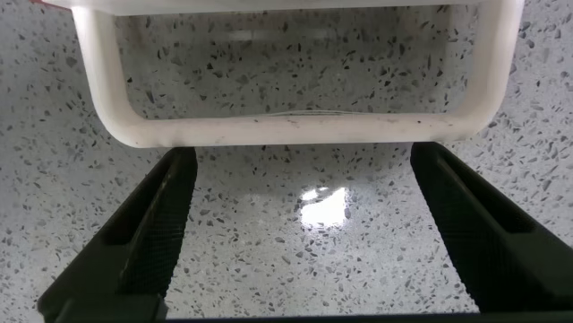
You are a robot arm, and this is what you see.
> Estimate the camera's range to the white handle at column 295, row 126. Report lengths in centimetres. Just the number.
10.5
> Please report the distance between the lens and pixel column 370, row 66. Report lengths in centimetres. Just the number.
13.4
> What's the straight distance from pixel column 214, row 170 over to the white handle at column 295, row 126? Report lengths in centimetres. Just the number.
6.0
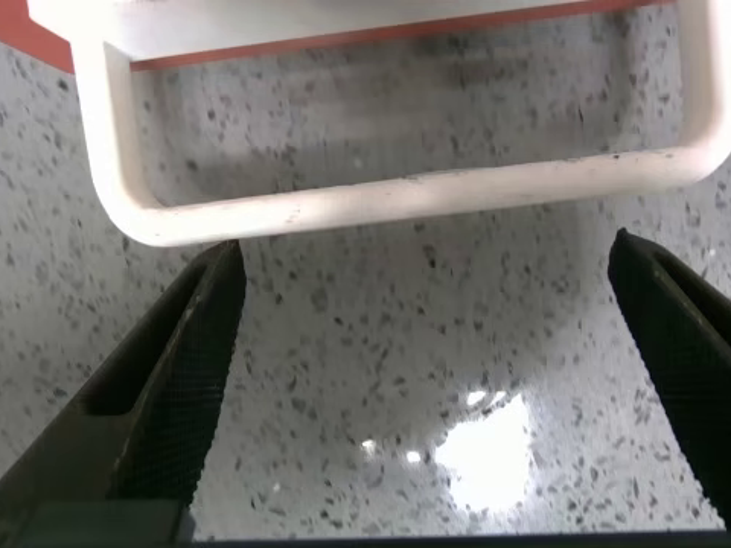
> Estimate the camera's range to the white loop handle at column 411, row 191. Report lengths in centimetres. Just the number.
11.1
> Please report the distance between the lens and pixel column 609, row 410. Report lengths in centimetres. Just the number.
15.3
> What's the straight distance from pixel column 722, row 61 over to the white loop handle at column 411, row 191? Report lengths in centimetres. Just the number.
7.3
